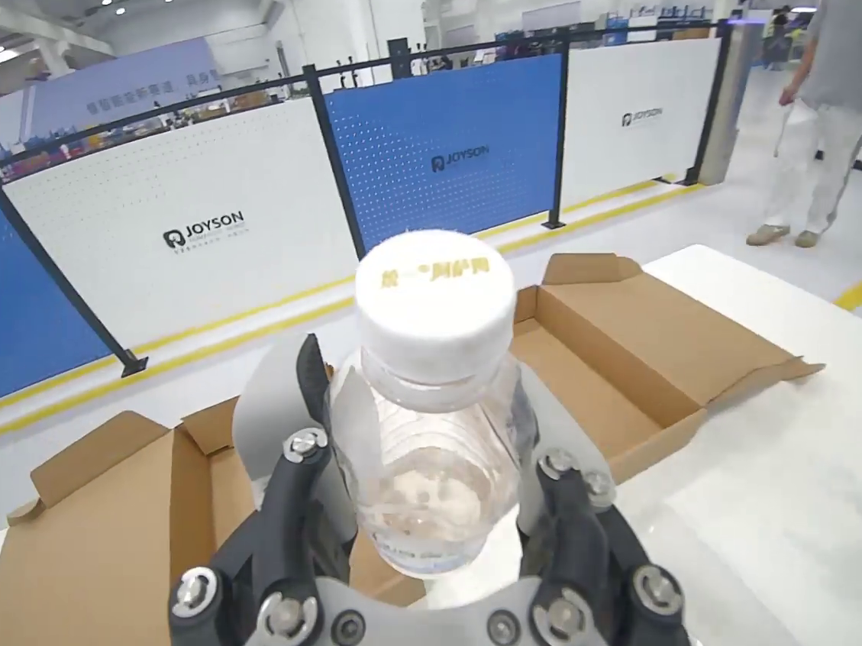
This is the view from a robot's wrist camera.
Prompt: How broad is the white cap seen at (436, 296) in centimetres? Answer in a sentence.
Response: That'd be about 3.5 cm.

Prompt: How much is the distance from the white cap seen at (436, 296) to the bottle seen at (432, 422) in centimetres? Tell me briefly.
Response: Best guess: 3.3 cm.

